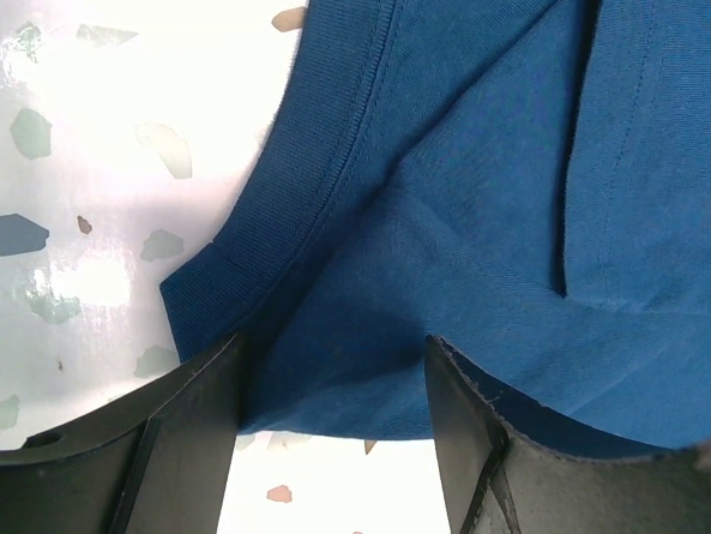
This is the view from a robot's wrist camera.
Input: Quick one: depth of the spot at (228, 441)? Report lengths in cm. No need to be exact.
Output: 13 cm
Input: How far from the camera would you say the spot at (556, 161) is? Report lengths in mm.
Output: 156 mm
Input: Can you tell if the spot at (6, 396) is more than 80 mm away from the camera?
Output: yes
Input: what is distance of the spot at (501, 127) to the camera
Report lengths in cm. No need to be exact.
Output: 14 cm
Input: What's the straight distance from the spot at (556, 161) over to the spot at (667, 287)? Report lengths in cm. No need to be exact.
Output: 8 cm
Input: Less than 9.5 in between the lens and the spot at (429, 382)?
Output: yes
